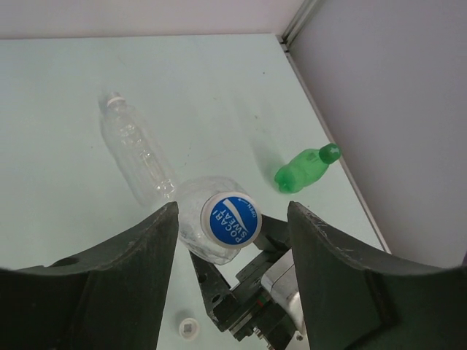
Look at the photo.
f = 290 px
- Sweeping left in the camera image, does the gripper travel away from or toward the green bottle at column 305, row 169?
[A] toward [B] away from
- [B]
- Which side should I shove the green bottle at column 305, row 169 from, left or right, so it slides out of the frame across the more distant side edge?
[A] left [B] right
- [B]
